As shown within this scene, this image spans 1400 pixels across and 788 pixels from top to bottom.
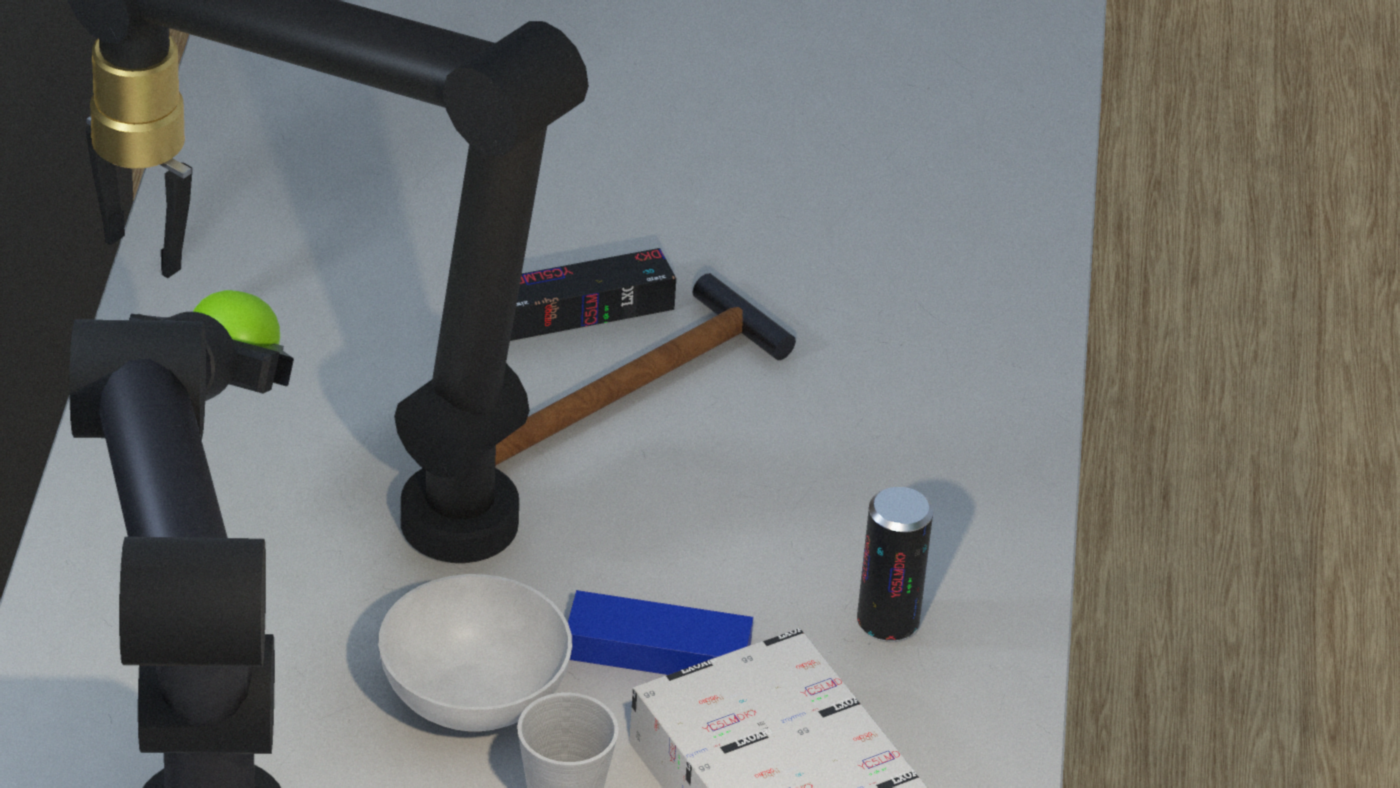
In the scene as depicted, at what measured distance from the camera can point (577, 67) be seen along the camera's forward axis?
10.726 feet

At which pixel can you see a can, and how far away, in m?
(894, 563), 3.479 m

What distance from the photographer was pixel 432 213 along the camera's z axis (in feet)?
12.919

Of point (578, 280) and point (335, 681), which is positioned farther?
point (578, 280)

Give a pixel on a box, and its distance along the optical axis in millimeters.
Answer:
(593, 293), 3804 millimeters

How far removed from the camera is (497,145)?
325.8 centimetres

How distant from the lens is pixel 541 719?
3361 mm

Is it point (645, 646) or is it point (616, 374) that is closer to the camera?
point (645, 646)

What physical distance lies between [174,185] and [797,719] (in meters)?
0.729

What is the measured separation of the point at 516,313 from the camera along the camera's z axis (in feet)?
12.424

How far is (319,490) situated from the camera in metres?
3.645

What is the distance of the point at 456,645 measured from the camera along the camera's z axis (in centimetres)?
349.8

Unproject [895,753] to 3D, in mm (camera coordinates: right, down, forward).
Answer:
(155, 284, 3356)

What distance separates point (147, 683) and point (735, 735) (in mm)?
480

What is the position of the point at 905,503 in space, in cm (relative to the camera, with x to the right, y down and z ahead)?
(16.8, 9.0, 347.4)

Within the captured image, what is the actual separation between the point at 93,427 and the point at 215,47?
36.35 inches

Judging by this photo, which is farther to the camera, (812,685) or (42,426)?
(42,426)

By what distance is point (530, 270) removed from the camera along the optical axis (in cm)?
388.3

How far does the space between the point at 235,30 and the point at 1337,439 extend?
1830 millimetres
